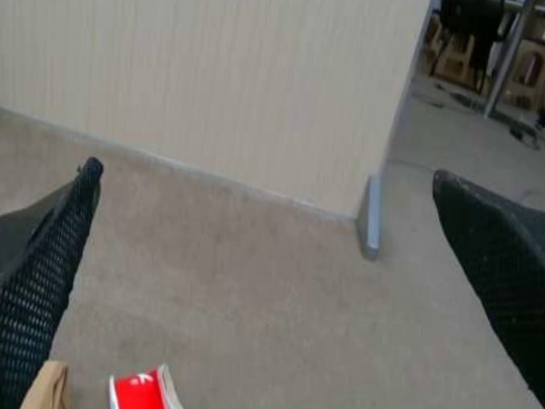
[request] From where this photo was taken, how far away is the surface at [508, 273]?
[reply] 3.8 inches
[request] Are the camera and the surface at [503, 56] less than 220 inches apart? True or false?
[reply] true
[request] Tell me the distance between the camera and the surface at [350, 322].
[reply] 30.7 inches
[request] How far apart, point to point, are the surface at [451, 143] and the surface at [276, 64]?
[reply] 57.8 inches
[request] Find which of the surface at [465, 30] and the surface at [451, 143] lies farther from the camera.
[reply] the surface at [465, 30]
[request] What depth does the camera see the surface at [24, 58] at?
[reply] 36.4 inches
